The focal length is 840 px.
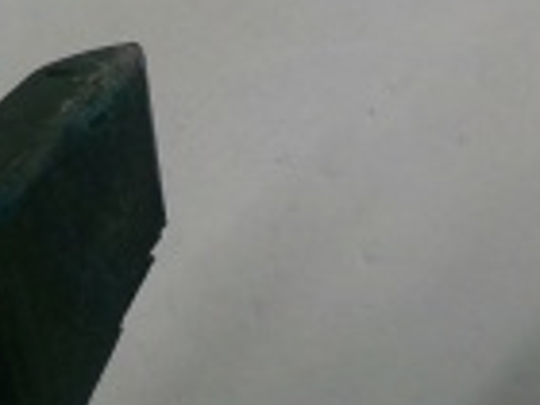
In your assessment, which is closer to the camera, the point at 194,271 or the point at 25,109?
the point at 25,109

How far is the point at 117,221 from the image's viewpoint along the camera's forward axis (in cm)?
10.0

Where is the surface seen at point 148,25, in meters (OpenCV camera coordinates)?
(-0.028, -0.043, 0.207)

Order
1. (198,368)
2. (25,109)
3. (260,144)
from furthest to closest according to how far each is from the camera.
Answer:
(260,144) → (198,368) → (25,109)

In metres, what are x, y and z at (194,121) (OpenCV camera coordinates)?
(-0.015, -0.018, 0.187)

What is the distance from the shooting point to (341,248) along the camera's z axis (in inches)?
6.26

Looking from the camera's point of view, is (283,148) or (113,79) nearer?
(113,79)

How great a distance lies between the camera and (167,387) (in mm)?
156

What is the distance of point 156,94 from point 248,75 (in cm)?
2.2

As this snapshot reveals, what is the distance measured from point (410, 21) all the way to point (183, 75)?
53mm

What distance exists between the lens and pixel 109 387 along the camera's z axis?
16.0 centimetres

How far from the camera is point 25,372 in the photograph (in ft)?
0.264

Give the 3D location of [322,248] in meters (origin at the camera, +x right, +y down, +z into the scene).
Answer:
(0.010, 0.009, 0.160)

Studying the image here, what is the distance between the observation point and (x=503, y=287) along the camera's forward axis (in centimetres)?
14.5

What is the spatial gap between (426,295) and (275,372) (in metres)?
0.030

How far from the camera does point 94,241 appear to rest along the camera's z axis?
0.093 meters

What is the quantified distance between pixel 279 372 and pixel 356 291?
0.020m

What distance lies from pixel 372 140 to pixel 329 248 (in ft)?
0.082

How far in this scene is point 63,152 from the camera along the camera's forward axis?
86mm

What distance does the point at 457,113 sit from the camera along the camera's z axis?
166 millimetres

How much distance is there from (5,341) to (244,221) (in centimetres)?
9.3

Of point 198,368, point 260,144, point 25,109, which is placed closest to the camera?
point 25,109
